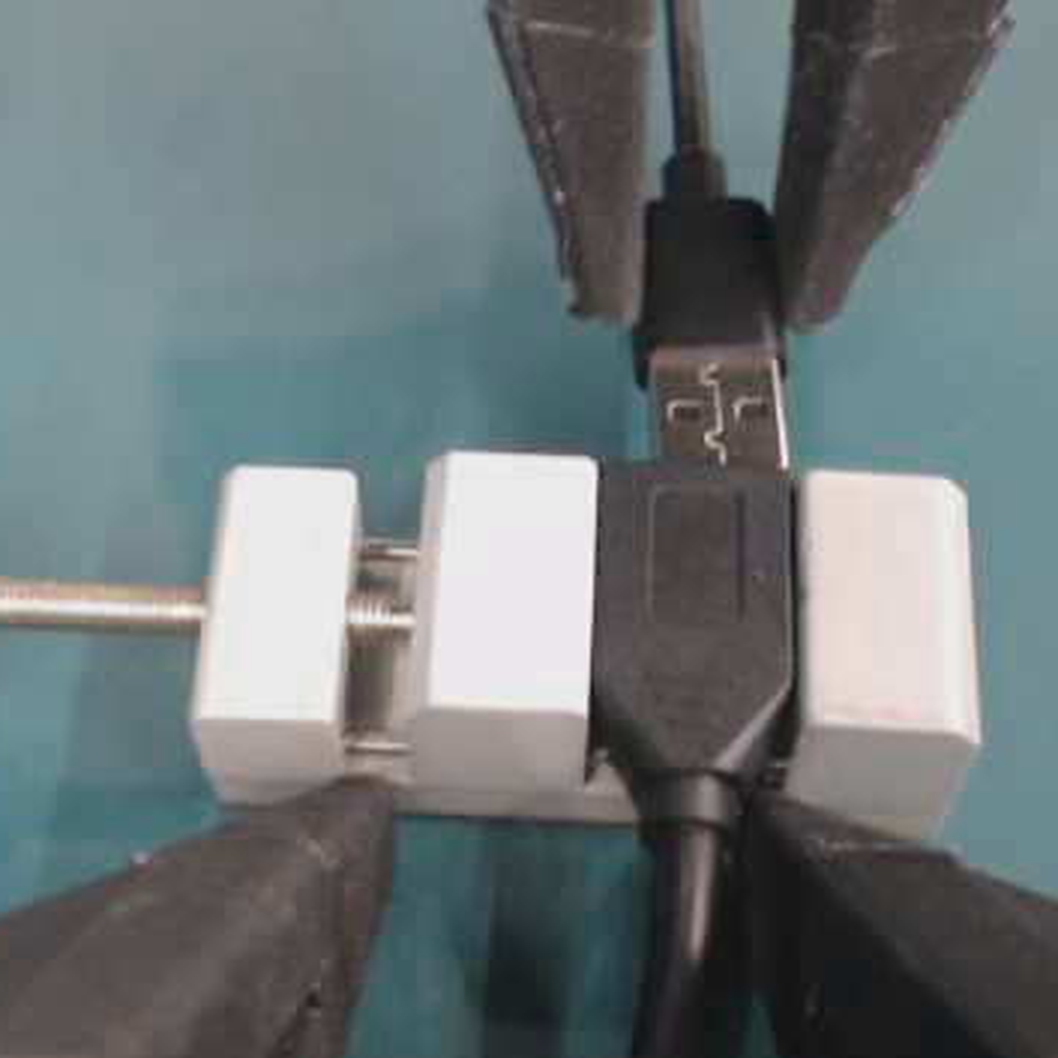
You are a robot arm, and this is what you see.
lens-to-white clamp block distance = 15 centimetres
